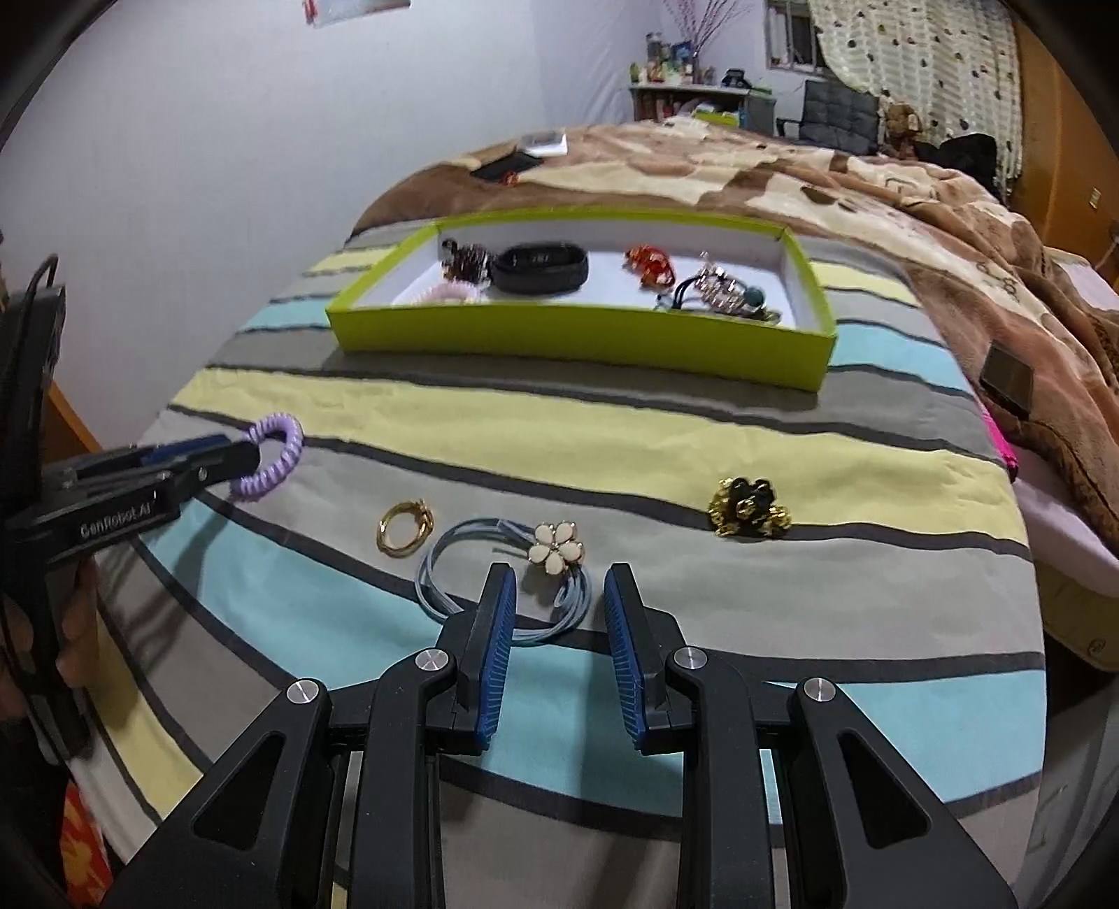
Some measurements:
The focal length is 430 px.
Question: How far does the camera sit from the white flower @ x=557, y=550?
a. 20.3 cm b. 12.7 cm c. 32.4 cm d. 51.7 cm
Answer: b. 12.7 cm

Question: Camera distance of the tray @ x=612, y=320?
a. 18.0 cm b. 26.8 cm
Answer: a. 18.0 cm

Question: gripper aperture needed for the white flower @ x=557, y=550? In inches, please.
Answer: 0.6 in

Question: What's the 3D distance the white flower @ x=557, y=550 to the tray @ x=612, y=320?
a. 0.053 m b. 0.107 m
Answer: b. 0.107 m

